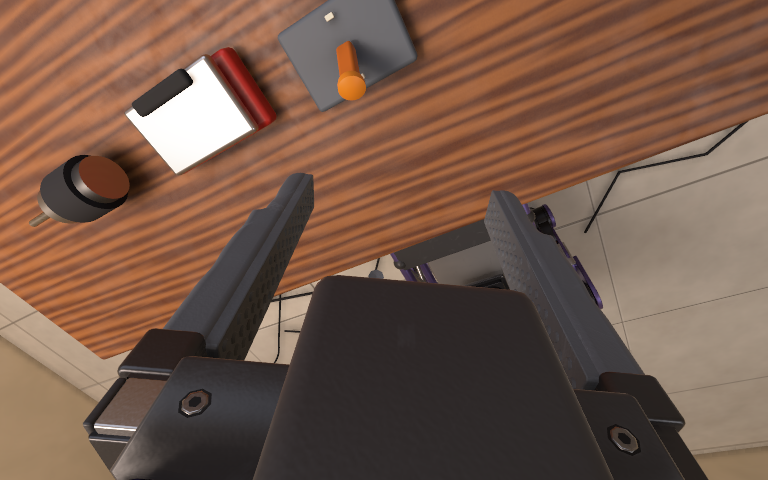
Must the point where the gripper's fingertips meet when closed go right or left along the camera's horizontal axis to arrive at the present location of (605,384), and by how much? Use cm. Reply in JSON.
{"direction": "right", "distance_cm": 4.0}

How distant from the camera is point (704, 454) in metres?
2.08

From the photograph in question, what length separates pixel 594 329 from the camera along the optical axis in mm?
90

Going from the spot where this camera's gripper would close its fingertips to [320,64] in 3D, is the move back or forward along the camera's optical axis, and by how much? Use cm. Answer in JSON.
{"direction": "forward", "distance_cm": 26.5}

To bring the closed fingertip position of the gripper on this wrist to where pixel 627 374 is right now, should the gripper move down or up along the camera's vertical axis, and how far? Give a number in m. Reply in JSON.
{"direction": "down", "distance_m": 0.049}

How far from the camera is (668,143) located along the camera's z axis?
46.2 centimetres

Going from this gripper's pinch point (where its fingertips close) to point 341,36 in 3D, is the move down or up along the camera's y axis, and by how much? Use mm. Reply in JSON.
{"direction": "up", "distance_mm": 215}

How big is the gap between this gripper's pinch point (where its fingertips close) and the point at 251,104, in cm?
37.4

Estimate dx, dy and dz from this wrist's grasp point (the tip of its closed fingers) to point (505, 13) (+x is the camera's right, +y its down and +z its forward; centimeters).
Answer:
(12.9, -23.5, 23.7)

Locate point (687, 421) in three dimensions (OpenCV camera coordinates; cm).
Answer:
(164.1, 98.1, 194.2)

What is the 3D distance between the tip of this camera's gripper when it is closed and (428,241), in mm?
657

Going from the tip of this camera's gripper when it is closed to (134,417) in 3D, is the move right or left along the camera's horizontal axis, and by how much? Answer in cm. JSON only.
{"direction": "left", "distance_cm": 5.1}

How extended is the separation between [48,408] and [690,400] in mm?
3679

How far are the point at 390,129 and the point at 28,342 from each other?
2.82m

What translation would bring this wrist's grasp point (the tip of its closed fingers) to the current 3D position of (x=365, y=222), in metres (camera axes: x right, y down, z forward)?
(-0.037, -0.009, 0.407)

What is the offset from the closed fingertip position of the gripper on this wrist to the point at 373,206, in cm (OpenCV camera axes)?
(-2.4, -3.3, 38.9)

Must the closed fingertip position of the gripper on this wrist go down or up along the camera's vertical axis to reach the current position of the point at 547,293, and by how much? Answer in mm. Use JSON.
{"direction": "down", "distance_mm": 35}

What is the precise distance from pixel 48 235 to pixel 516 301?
878 mm

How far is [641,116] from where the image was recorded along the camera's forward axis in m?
0.45

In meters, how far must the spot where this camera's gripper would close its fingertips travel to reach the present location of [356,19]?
0.33
